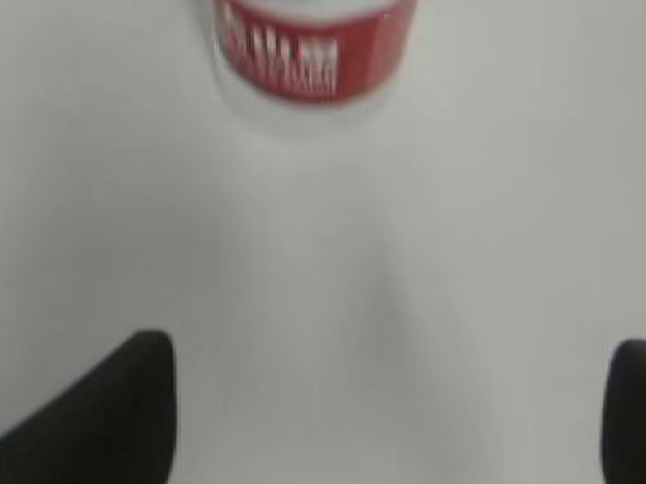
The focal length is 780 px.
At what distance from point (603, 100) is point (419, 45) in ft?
0.22

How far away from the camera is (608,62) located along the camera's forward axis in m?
0.26

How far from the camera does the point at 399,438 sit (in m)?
0.22

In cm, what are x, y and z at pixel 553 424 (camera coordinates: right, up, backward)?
(6.4, -5.1, -22.0)

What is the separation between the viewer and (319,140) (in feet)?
0.81

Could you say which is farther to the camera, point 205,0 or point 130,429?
point 205,0

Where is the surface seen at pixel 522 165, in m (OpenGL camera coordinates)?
(0.065, 0.025, -0.248)

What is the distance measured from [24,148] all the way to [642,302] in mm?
193

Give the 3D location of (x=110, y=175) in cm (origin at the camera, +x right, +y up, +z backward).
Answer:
(-6.4, 2.1, -24.3)

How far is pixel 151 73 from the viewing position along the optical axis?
25.7 cm

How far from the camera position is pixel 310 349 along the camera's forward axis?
8.87 inches

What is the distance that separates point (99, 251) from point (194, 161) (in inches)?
1.53

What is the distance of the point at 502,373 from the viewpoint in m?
0.22

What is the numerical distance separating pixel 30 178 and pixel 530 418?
0.532 ft

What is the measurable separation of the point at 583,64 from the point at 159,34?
0.479 feet

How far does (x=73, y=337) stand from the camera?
225 millimetres

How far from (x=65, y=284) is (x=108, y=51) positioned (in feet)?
0.26

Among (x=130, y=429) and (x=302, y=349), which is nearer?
(x=130, y=429)

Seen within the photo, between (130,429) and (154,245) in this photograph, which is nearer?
(130,429)

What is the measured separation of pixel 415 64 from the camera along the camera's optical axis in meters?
0.26

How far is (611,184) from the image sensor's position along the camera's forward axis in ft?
0.81
